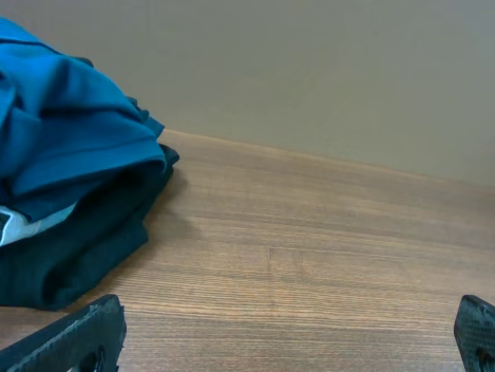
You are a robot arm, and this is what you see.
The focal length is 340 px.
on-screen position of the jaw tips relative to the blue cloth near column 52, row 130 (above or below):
below
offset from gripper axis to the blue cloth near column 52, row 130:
left: 18 centimeters and up: 0 centimeters
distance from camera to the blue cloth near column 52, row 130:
25 centimeters
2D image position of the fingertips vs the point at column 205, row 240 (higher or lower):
lower
